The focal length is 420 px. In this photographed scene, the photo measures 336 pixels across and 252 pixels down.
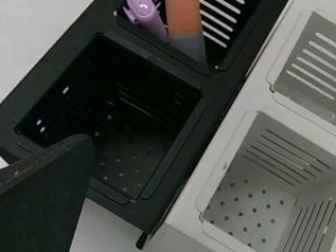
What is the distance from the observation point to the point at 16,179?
0.108 metres

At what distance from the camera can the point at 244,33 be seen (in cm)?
26.6

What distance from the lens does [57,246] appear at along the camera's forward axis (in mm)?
130

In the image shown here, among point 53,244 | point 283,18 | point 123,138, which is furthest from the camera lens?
point 123,138

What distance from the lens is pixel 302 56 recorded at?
0.320 metres

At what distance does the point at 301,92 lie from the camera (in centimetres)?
36.5

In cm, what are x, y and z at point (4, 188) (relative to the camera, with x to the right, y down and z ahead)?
(-3.7, 1.4, 10.2)

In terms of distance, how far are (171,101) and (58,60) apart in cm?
7.7

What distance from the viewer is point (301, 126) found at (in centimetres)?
24.4

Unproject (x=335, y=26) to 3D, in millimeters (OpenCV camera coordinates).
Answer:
(119, -71, 277)

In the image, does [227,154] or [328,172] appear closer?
[227,154]

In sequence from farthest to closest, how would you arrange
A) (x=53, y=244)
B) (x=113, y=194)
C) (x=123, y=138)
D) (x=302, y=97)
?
(x=302, y=97)
(x=123, y=138)
(x=113, y=194)
(x=53, y=244)

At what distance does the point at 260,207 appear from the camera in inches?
13.12

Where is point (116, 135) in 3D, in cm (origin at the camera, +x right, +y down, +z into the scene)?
(-4.1, 0.7, 34.5)

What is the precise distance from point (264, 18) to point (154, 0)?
0.268 feet

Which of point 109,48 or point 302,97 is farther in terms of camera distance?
point 302,97

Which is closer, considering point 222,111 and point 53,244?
point 53,244

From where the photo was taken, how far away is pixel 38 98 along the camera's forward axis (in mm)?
238

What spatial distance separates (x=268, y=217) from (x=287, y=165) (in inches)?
2.31

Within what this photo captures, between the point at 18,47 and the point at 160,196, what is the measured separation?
236 millimetres

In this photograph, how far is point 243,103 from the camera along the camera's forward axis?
0.809 ft

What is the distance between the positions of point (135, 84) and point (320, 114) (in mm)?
179

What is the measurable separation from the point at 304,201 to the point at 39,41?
0.892 feet
